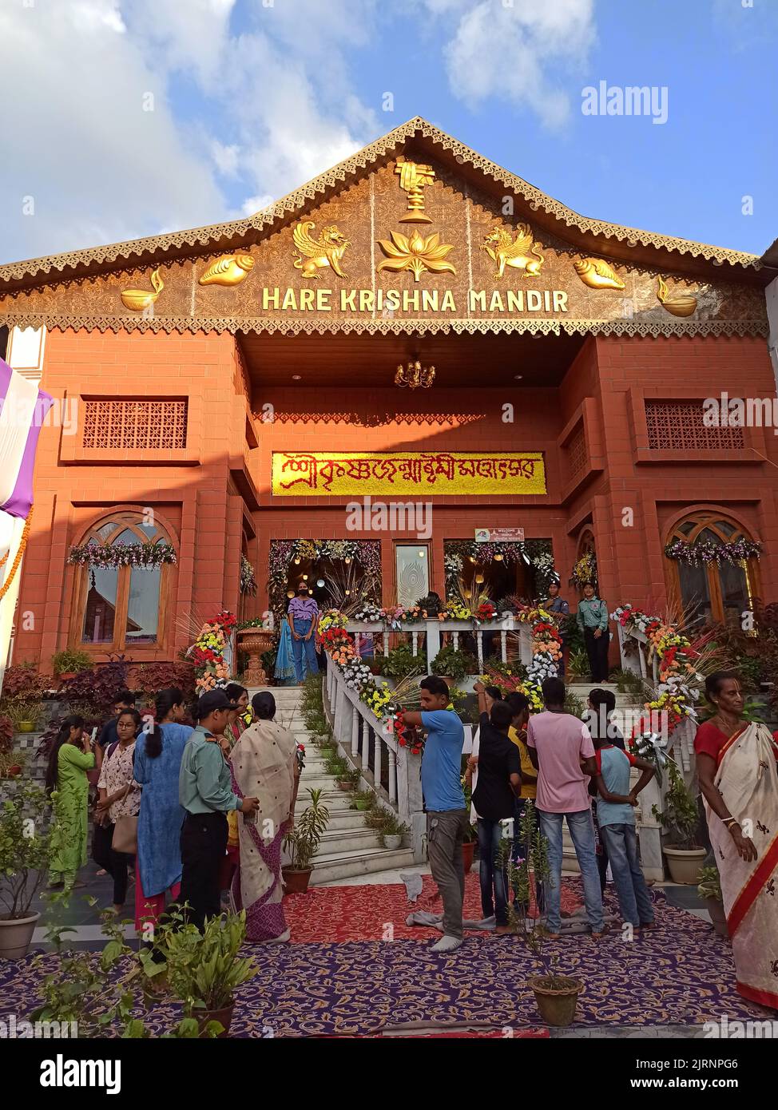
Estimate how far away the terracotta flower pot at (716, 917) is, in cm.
497.7
